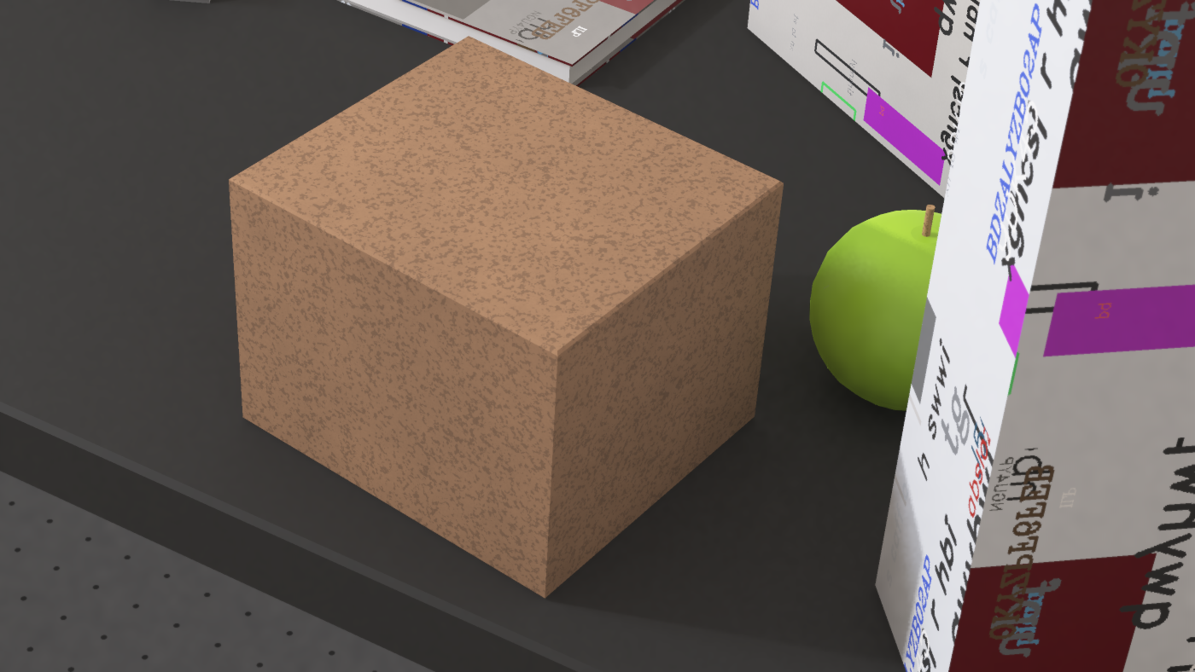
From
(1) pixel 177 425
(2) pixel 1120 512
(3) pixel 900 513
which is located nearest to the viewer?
(2) pixel 1120 512

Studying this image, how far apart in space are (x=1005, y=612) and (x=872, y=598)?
2.97 inches

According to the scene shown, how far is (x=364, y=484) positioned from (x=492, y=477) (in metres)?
0.057

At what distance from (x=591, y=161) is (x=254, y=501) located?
0.139 m

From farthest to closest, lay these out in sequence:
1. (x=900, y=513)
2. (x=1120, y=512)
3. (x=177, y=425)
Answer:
(x=177, y=425) > (x=900, y=513) > (x=1120, y=512)

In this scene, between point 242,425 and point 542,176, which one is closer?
point 542,176

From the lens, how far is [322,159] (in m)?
0.648

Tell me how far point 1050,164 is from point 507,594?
0.222 meters

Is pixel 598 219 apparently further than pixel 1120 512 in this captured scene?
Yes

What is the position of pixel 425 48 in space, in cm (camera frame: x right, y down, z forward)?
(-6.5, -10.9, 86.5)

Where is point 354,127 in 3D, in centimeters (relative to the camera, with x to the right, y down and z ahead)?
(-7.0, -6.0, 66.2)

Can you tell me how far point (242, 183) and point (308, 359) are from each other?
0.182 feet

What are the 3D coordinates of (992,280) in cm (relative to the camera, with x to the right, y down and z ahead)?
(9.2, -1.3, 53.7)

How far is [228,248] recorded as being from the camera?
2.498ft

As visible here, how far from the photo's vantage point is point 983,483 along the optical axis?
552mm

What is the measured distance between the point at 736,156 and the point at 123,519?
25.9 cm

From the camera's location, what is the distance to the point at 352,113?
667 millimetres

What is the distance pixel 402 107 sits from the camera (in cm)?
67.1

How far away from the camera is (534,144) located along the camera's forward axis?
0.660m

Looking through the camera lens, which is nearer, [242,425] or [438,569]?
[438,569]

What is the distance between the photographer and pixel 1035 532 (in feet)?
1.843

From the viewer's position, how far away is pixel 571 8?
870mm

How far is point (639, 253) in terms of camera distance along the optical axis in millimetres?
621
